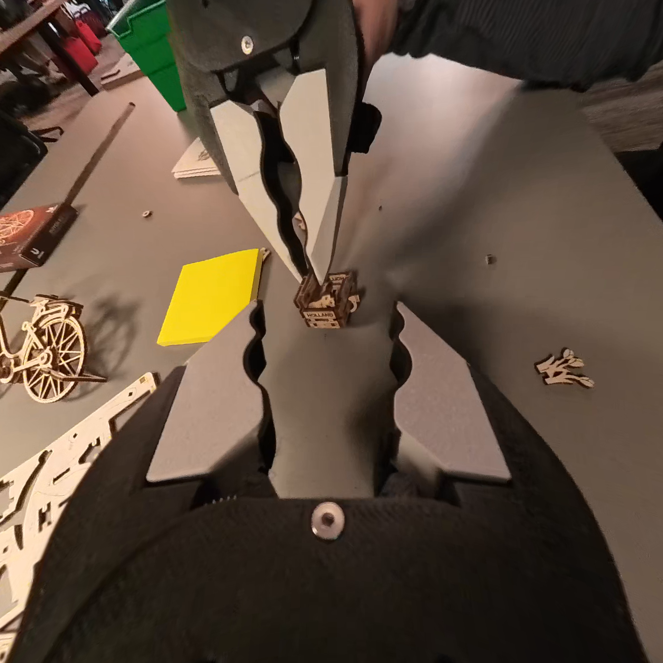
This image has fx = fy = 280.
**Can you tell me whether the point at (407, 481) or the point at (534, 136) is closer to the camera? Use a full sentence.**
Of the point at (407, 481) and the point at (534, 136), nearest the camera position is the point at (407, 481).

**How far back from the point at (247, 561) is the point at (87, 368) along the optical axis? Use a full sentence.**
The depth gap between the point at (247, 561) and the farther point at (87, 368) is 18.8 centimeters.

**At what distance from the camera does the point at (243, 89) appear? Use a full sentence.**
Along the camera's viewing axis, the point at (243, 89) is 13.8 centimeters out.

**How distant is the point at (407, 481) from the point at (534, 136)? Use a full sentence.**
A straight line from the point at (534, 136) to the point at (407, 481) would be 27.9 centimeters long.

**What depth would a depth sensor at the camera report for the point at (230, 656)? Use a full sentence.**
The point at (230, 656) appears at a camera distance of 3.7 centimeters.

**For the log: distance between the point at (247, 561) and the point at (123, 549)? Use a full sentence.**
The distance from the point at (247, 561) to the point at (123, 549) is 2.4 centimeters.

**Depth estimate for the point at (123, 549), please. Use a full sentence.**
Looking through the camera, the point at (123, 549) is about 5.0 centimeters away.

